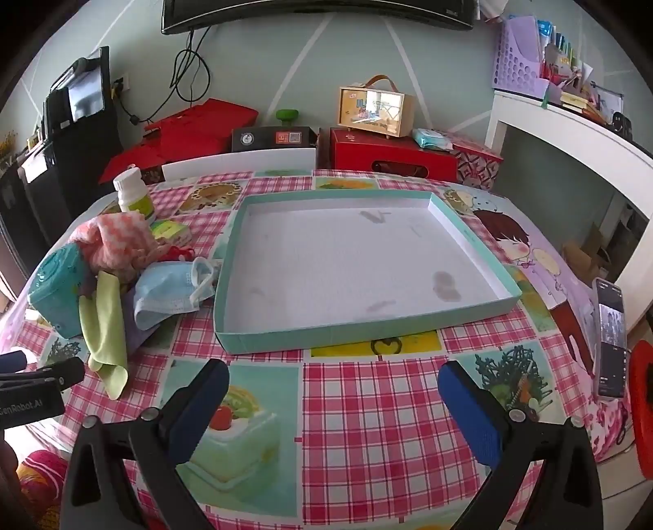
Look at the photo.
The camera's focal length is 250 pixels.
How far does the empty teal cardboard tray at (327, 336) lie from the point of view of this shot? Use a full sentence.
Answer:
From the lens, the empty teal cardboard tray at (327, 336) is about 0.187 m away.
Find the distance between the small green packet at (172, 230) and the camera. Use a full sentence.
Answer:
The distance from the camera to the small green packet at (172, 230) comes out to 0.278 m.
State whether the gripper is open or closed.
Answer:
The grippers in view are open.
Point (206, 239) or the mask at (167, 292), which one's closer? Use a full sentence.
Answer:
Of the mask at (167, 292) and point (206, 239), the one in front from the camera's view is the mask at (167, 292).
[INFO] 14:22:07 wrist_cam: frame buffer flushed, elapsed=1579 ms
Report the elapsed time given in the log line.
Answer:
The elapsed time is 1579 ms.
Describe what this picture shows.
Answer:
A cluttered table with a pink checked, food-themed tablecloth holds an empty teal-edged tray, a face mask, bundled cloths, a white bottle and several boxes, with black gripper fingers in the foreground.
